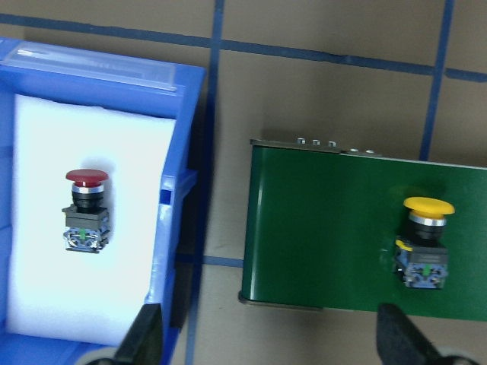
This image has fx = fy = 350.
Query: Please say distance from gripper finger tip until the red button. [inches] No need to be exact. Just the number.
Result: 9
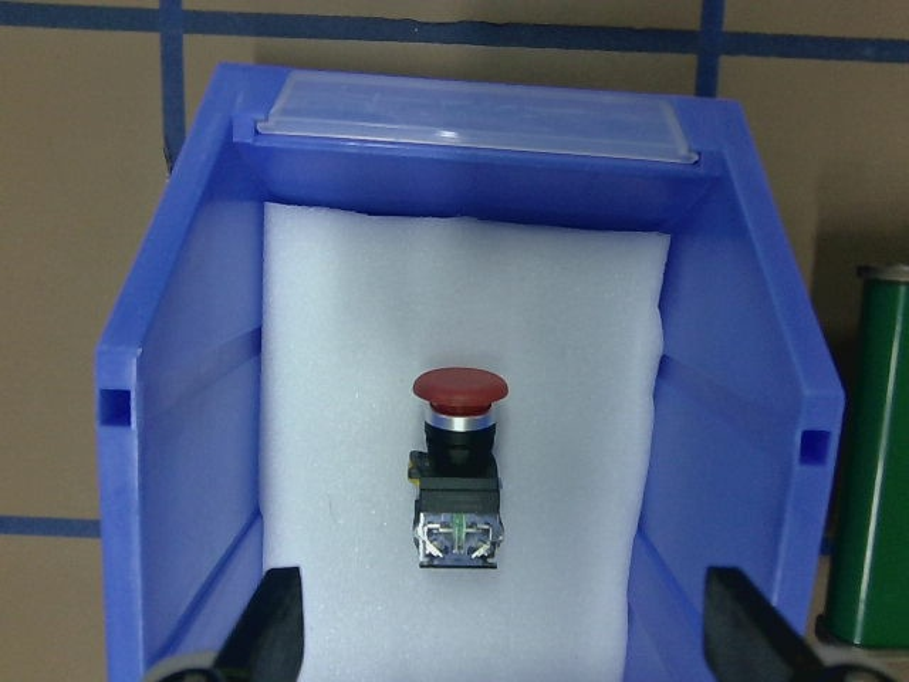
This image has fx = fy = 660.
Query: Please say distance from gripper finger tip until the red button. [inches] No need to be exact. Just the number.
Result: 4
